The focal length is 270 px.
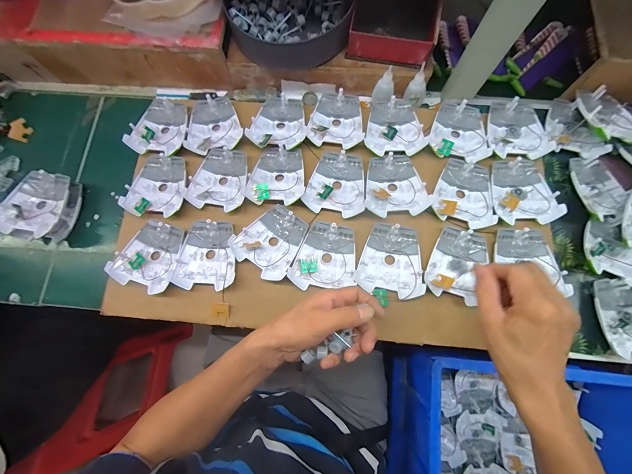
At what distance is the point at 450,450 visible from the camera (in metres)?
0.540

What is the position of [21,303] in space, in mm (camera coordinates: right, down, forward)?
(-478, 108, 436)

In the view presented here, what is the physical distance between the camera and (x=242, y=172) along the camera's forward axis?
17.92 inches

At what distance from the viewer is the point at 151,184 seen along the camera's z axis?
1.490 ft

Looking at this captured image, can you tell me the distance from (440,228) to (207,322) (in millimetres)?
393

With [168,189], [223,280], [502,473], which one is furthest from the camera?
[502,473]

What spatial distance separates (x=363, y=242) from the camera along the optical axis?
42.1 cm

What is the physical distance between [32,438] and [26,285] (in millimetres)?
364

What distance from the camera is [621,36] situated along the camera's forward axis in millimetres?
406

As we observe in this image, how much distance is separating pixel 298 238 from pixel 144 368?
3.334 feet

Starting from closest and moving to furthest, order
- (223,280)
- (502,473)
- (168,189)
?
(223,280) → (168,189) → (502,473)

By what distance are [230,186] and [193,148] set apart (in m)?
0.095

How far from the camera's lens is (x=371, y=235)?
0.422 metres

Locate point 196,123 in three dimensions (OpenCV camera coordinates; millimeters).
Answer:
(-215, -202, 481)

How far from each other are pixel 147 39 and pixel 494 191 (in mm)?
608

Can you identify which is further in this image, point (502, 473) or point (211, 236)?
point (502, 473)

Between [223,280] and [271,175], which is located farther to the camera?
[271,175]

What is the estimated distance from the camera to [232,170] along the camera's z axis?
18.09 inches

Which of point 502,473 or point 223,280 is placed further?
point 502,473

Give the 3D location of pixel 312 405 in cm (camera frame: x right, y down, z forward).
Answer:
(-0.6, 29.1, 46.5)

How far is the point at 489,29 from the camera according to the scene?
1.199 ft

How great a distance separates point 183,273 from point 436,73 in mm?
571

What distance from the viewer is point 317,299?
0.321 meters
